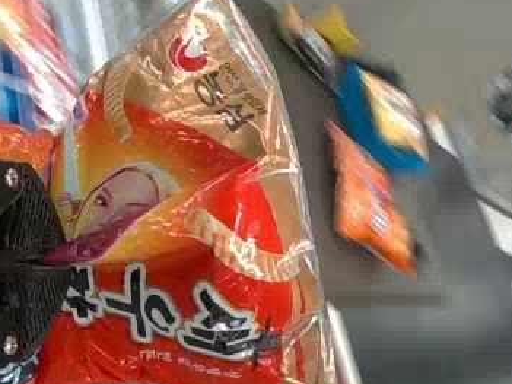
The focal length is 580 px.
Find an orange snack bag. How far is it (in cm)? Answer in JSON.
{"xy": [368, 218], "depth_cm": 119.2}
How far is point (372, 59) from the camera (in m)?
1.752
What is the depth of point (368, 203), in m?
1.222
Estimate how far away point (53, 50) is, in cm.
49.0
